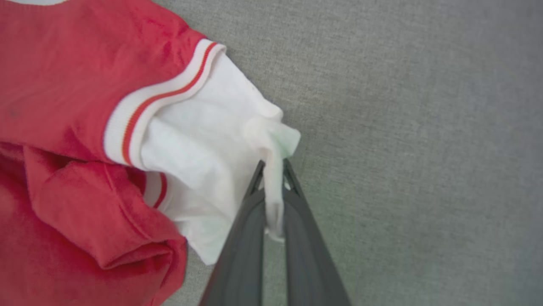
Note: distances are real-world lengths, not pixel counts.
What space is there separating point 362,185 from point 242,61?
10.8 centimetres

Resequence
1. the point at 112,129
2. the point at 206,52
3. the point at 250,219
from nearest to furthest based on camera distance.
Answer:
the point at 250,219 < the point at 112,129 < the point at 206,52

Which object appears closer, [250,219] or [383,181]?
[250,219]

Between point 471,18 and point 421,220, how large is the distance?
0.15m

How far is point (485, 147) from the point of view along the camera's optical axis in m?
0.13

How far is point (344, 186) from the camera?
128mm

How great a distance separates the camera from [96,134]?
0.10 m

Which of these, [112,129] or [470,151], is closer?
[112,129]

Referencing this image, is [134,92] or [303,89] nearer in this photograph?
[134,92]

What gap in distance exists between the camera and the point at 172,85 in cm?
11.6

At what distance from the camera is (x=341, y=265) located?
128mm

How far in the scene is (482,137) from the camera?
132 millimetres

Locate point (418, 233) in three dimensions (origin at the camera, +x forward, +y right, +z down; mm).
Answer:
(129, 95, 53)

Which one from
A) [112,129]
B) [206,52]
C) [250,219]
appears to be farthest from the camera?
[206,52]

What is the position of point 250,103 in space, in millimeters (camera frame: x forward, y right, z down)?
(121, -12, -27)

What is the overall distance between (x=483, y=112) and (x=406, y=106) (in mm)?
57

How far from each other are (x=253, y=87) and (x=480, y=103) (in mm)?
153

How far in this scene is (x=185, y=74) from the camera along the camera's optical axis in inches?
4.73

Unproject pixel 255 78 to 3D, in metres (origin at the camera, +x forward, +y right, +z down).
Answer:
(0.128, -0.009, -0.045)

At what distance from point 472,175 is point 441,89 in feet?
0.20

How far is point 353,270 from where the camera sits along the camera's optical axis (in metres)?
0.13

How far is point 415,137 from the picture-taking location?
0.13 m

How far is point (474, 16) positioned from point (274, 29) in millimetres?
144
